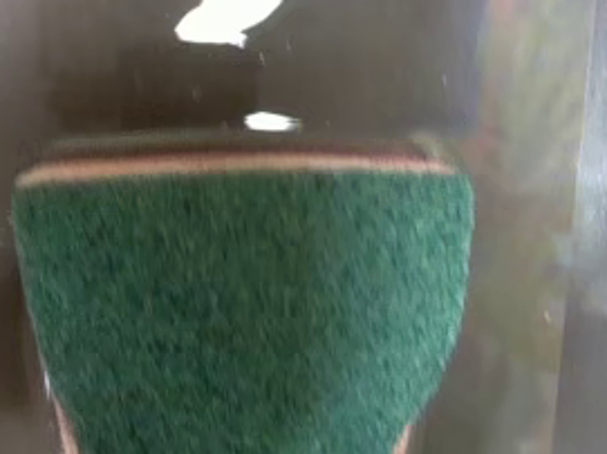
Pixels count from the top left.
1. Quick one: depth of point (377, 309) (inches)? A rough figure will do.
~3 inches.
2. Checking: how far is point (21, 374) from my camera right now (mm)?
~108 millimetres.
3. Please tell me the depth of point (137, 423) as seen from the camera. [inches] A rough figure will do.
~3 inches.
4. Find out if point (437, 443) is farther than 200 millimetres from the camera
No.
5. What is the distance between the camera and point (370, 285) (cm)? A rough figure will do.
~8 centimetres.
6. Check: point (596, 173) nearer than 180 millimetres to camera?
Yes.
